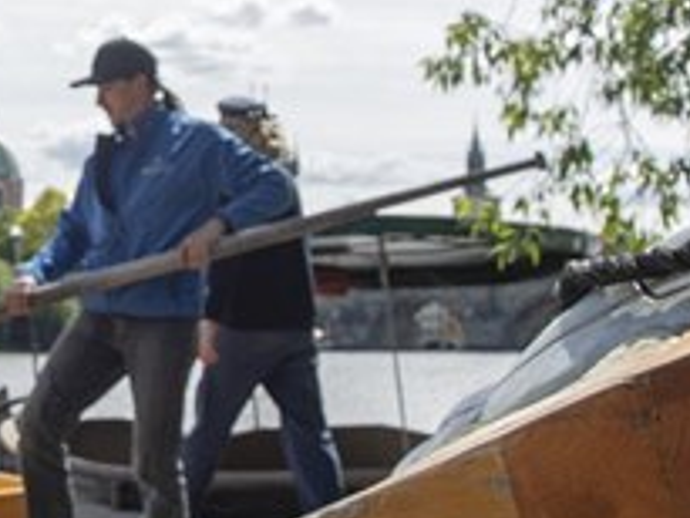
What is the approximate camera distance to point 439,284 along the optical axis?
56.9 feet

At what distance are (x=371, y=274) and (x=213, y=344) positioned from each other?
8.73m

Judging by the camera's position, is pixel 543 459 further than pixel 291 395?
No

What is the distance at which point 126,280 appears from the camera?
615 cm

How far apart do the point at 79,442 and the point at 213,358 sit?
7210mm

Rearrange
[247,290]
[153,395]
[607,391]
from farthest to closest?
[247,290] → [153,395] → [607,391]

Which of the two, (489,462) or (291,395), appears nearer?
(489,462)

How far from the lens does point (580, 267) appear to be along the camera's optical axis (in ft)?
11.0

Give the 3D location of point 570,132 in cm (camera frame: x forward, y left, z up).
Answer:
(1111, -121, 69)

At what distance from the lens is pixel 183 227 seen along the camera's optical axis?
21.5ft

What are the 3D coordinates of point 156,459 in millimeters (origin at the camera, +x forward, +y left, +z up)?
(6747, 637, -679)

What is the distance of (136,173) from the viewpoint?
6.70 meters

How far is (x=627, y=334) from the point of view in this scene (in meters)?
3.06

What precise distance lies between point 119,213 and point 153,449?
0.81 m

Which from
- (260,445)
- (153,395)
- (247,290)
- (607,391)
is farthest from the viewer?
(260,445)

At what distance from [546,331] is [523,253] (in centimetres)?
811

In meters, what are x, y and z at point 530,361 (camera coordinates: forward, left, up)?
(3.22, -0.29, -0.16)

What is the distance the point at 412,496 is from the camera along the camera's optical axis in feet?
9.70

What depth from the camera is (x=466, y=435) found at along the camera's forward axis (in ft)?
10.1

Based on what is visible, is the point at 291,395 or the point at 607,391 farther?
the point at 291,395

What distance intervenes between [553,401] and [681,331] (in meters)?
0.25

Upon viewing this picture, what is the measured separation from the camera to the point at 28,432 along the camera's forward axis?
6854 mm

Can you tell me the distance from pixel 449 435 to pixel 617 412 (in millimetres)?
495
